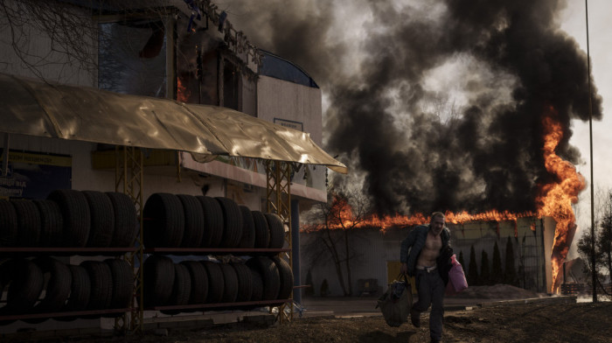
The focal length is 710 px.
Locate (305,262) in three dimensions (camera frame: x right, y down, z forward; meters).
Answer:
(-0.03, 6.13, 47.78)

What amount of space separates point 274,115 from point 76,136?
15894mm

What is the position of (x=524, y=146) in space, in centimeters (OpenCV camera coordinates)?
(1464, -167, 4784)

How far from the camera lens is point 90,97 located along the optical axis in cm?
1090

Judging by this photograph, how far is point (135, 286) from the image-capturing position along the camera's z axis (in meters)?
11.6

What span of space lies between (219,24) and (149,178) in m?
4.77

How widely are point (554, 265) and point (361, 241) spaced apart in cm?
1177

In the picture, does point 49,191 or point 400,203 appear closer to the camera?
point 49,191

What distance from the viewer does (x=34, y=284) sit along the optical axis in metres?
9.51

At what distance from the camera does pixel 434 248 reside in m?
11.1

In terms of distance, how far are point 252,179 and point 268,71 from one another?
6352 millimetres

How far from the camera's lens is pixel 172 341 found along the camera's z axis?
9.63m

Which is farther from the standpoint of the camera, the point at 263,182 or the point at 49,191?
the point at 263,182

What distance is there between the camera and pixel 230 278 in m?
11.9

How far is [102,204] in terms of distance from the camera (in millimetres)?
10383

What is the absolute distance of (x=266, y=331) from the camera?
10.9 m

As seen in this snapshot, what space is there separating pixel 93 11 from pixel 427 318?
9.48 meters

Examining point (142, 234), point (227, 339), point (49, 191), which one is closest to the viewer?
point (227, 339)

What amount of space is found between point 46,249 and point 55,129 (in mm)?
1607

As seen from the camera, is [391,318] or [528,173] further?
[528,173]

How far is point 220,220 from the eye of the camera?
11781 mm

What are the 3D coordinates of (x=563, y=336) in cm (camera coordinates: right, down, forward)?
(468, 299, 1295)

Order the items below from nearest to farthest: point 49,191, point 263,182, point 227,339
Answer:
point 227,339 < point 49,191 < point 263,182
